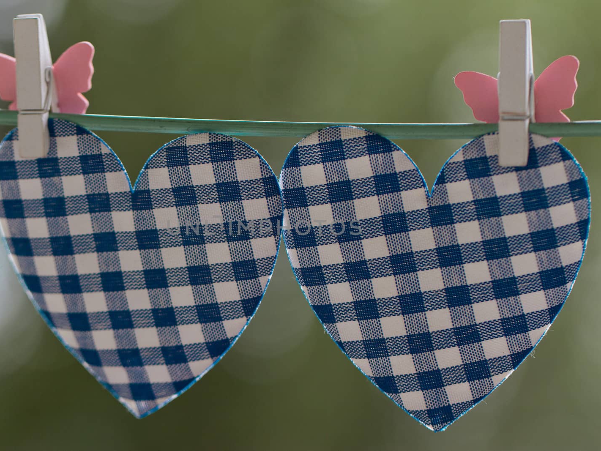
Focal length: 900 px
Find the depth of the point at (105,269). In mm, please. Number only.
231
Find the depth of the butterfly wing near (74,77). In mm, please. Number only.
229
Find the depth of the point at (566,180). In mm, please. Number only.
210
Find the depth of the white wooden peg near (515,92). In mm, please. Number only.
208
